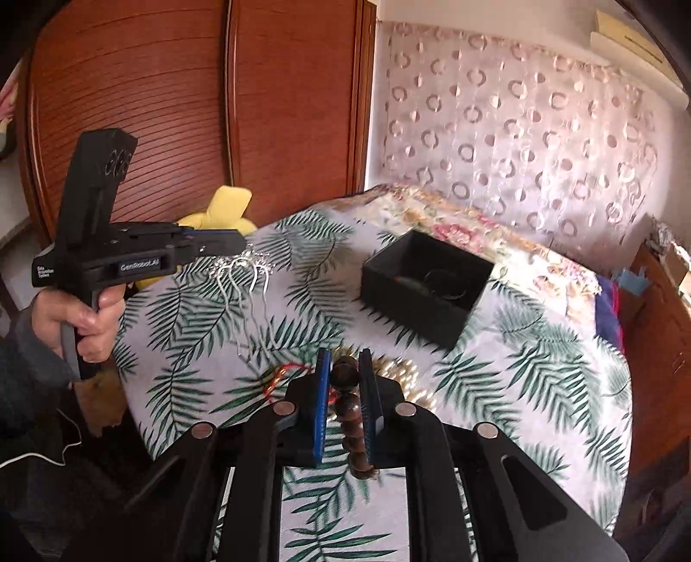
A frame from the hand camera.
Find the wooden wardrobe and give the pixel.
<172, 108>
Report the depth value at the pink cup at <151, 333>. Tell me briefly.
The camera can't see the pink cup from here.
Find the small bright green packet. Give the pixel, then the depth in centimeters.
This image doesn't seem to have a small bright green packet in it.
